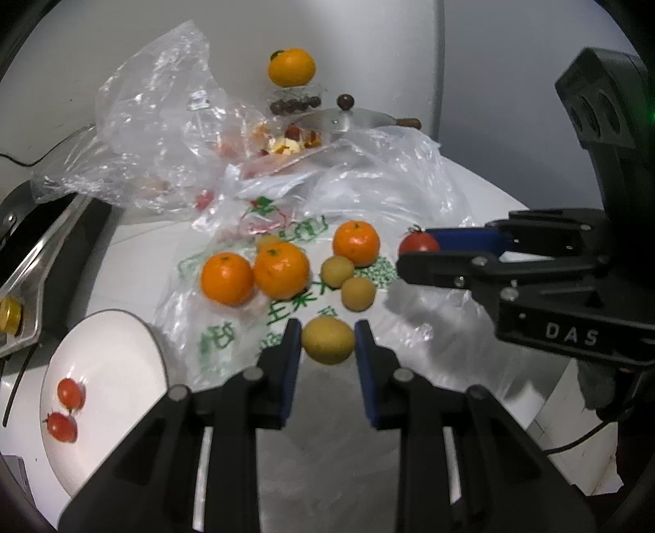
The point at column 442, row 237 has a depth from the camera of 14.2 cm.
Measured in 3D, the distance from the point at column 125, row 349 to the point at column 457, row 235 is 26.4 cm.
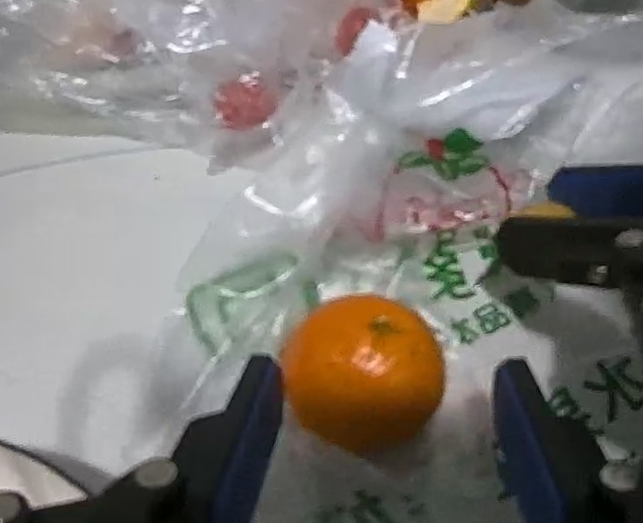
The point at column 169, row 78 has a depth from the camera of 24.2 cm.
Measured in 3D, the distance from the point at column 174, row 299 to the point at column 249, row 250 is 4.3 cm.
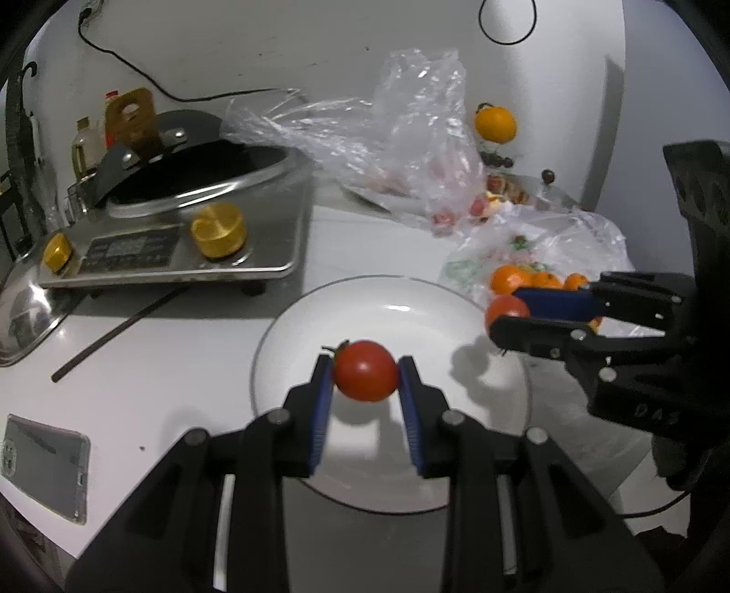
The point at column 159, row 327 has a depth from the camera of 20.8 cm.
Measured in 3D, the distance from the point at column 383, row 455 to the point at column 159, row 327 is 22.1 cm.
